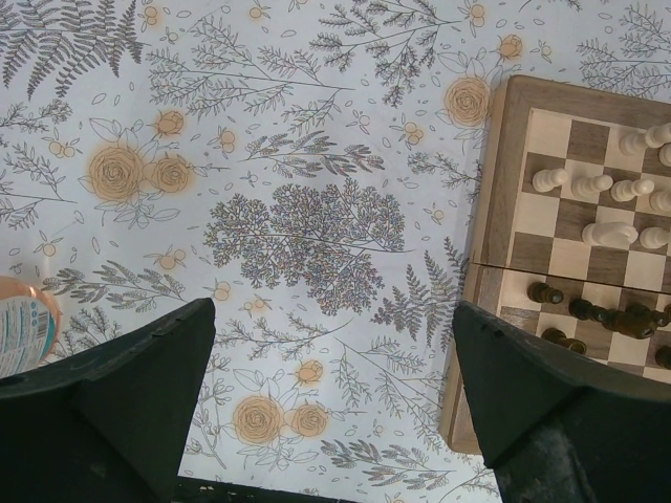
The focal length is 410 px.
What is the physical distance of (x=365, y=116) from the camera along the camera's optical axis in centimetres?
31.9

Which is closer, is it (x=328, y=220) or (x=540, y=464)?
(x=540, y=464)

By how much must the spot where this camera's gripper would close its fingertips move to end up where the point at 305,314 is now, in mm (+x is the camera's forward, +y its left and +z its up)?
(173, 23, -27)

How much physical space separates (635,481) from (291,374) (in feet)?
0.918

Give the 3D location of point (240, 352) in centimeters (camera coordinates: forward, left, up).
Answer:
(32.0, 7.5, -7.6)

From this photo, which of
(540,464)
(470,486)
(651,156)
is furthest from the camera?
(470,486)

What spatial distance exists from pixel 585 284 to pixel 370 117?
0.208 meters

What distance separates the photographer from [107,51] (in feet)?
1.001

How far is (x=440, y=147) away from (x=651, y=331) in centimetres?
19.7

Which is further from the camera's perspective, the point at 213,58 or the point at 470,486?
the point at 470,486

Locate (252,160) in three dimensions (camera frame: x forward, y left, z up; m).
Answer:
(0.315, 0.065, 0.073)

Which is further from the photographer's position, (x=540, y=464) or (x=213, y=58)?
(x=213, y=58)

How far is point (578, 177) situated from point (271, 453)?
1.048 feet

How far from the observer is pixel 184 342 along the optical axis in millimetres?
118

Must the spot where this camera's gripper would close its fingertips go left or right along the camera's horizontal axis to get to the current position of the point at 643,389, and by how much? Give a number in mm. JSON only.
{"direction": "right", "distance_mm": 54}

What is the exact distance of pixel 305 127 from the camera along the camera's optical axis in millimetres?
316

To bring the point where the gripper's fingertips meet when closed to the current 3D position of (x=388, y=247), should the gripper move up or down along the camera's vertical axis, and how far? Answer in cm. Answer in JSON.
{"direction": "up", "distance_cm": 2.5}

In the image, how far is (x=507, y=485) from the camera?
3.98 inches

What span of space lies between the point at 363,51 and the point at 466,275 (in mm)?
193

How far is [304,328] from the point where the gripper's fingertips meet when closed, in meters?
0.179

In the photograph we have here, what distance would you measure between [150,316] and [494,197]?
0.906 ft

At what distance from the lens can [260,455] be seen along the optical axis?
1.062 ft

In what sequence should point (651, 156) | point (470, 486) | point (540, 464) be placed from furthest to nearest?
point (470, 486)
point (651, 156)
point (540, 464)

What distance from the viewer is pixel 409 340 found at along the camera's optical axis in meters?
0.328

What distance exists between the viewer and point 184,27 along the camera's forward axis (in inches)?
12.12

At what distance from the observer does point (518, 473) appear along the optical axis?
0.096 metres

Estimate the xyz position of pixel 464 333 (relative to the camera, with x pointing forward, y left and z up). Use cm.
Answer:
(13.5, -4.2, -2.6)
